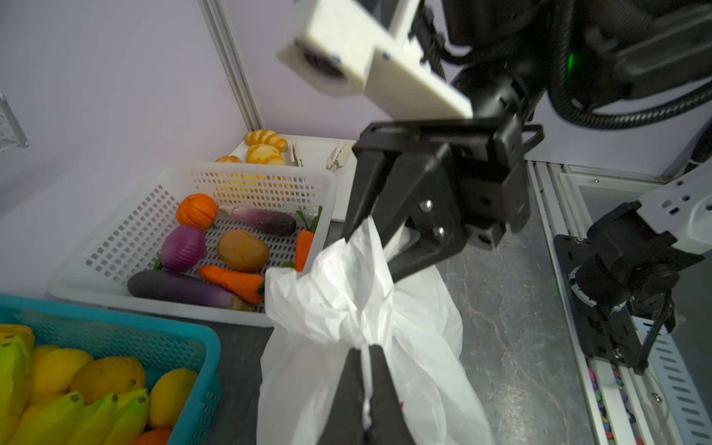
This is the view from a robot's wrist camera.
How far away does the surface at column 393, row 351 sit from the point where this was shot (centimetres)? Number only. 11.9
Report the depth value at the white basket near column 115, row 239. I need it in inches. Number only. 15.5
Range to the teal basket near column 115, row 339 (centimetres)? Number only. 31.1
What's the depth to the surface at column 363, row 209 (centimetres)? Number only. 13.8
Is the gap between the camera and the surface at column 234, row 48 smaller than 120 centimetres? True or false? true
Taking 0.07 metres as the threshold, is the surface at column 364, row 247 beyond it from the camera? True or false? true
